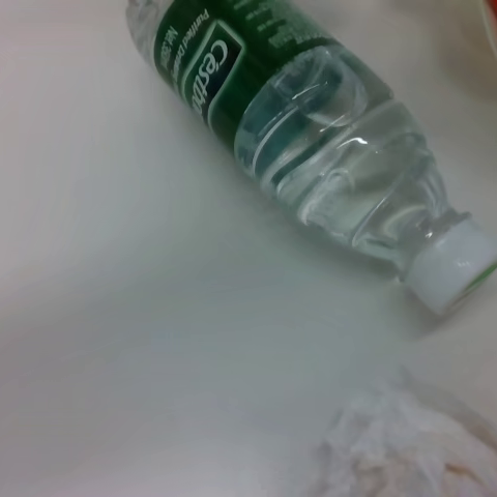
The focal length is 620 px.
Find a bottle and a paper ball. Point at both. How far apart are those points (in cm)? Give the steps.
Bottle: at (304, 136), depth ≈ 20.9 cm
Paper ball: at (418, 445), depth ≈ 21.6 cm
Difference in the image plane ≈ 11.2 cm
Depth difference = 21.6 - 20.9 = 0.7 cm
Distance = sqrt(difference in the image plane^2 + depth difference^2) = sqrt(11.2^2 + 0.7^2) = 11.2 cm
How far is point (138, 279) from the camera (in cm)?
24.5
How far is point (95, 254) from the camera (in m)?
0.250
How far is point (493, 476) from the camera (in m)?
0.212
